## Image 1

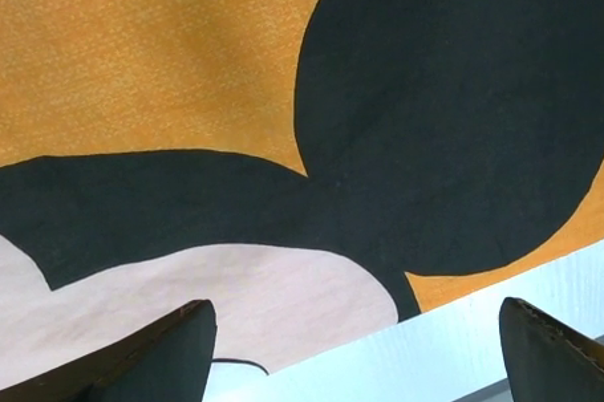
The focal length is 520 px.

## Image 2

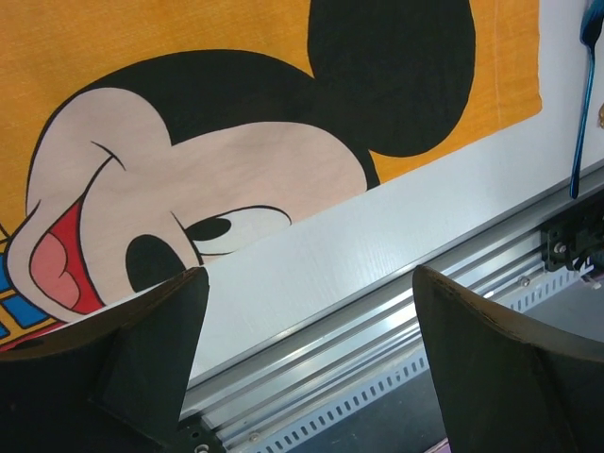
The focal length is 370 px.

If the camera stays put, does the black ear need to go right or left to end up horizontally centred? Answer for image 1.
left
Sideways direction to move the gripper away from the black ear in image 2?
left
